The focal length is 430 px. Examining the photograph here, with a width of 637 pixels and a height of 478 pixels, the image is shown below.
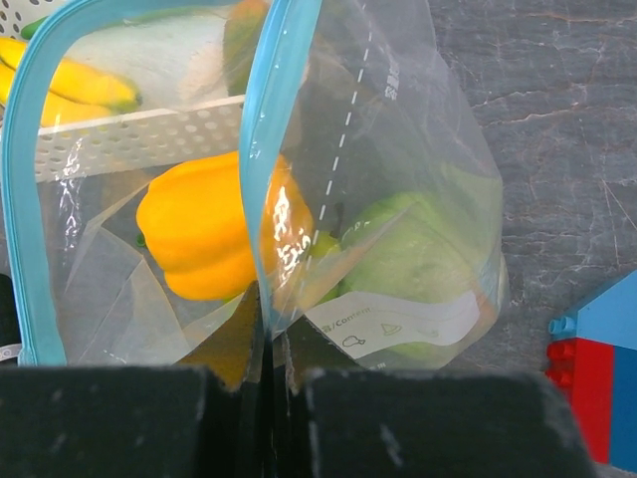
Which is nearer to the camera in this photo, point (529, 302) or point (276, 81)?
point (276, 81)

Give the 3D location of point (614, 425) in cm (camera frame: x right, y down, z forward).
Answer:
(15.8, 10.1, 24.7)

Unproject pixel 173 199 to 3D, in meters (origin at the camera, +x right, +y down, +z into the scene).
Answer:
(-0.063, -0.017, 0.182)

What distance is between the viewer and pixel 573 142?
333 mm

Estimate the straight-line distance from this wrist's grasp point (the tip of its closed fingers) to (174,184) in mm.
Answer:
73

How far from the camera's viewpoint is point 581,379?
0.837 feet

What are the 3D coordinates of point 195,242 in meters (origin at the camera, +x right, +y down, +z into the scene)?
(-0.052, 0.001, 0.178)

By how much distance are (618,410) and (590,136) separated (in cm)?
19.1

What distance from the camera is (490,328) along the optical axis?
293 millimetres

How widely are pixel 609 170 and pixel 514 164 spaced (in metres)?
0.063

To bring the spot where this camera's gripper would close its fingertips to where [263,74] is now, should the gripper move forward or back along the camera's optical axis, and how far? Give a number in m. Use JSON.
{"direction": "back", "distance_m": 0.053}

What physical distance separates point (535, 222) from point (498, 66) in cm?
13.3

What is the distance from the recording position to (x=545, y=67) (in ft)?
1.161

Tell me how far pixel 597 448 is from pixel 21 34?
55.8 centimetres

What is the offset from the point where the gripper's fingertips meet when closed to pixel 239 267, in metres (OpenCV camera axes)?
(-0.017, -0.005, 0.036)

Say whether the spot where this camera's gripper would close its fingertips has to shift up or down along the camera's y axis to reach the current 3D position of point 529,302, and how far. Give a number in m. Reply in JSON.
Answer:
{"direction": "down", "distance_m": 0.025}

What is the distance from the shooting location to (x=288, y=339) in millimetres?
93

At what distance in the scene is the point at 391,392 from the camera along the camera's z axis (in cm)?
3.3

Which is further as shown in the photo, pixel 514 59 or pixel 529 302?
pixel 514 59

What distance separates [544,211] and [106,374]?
0.337 metres

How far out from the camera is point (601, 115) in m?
0.338

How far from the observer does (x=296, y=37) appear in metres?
0.098

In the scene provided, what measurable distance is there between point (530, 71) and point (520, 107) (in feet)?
0.111

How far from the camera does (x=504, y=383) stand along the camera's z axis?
0.035 metres

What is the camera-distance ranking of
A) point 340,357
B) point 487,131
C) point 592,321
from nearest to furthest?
point 340,357
point 592,321
point 487,131

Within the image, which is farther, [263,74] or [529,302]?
[529,302]

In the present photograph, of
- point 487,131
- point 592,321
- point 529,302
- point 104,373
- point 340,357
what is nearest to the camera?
point 104,373
